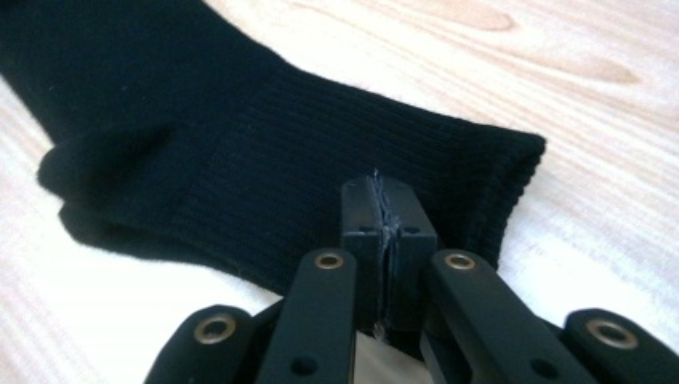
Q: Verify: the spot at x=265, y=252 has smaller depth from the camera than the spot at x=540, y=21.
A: Yes.
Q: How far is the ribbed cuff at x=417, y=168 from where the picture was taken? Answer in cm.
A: 9.8
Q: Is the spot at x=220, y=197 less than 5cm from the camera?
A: No.
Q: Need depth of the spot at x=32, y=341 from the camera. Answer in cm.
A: 11.0
